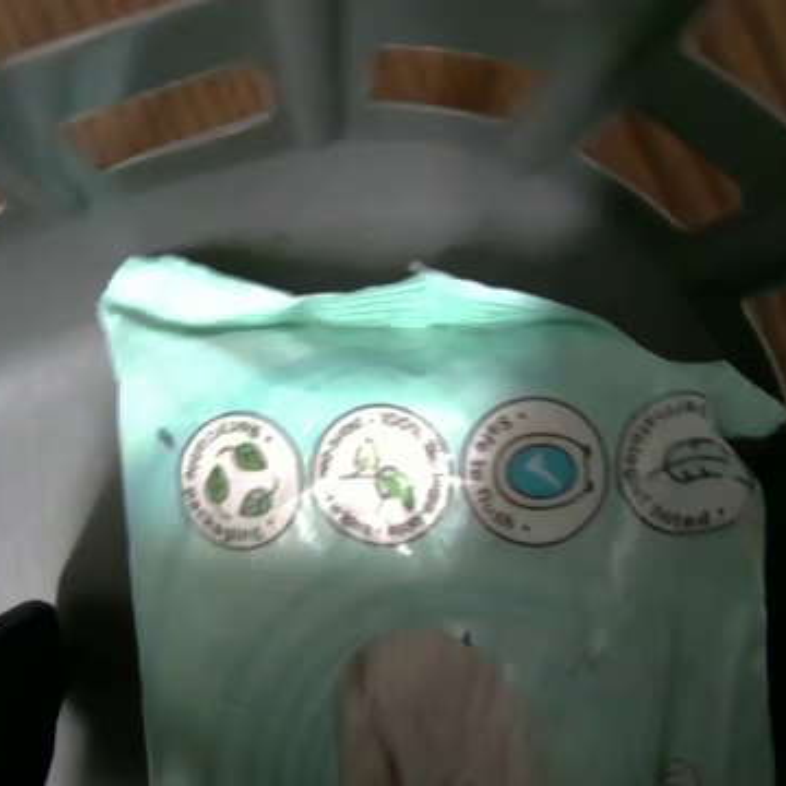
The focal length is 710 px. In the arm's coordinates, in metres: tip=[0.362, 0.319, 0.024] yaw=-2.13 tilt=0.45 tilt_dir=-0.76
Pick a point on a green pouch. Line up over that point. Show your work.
Green pouch: pixel (426, 461)
Spot straight below the gripper: (388, 644)
Error right in the image ≈ 0.002 m
Error up in the image ≈ 0.027 m
Image right, in the arm's axes = (cos(yaw), sin(yaw)) = (cos(-2.13), sin(-2.13)) = (-0.531, -0.848)
Image up, in the arm's axes = (-sin(yaw), cos(yaw)) = (0.848, -0.531)
Move = error right × image right + error up × image up = 0.002 × (-0.531, -0.848) + 0.027 × (0.848, -0.531) = (0.022, -0.016) m
Target = tip + move = (0.362, 0.319) + (0.022, -0.016) = (0.384, 0.303) m
Distance to move = √(0.022² + (-0.016)²) = 0.027 m
Already lined up (within 0.02 m)? 0.027 ≥ 0.02, so no
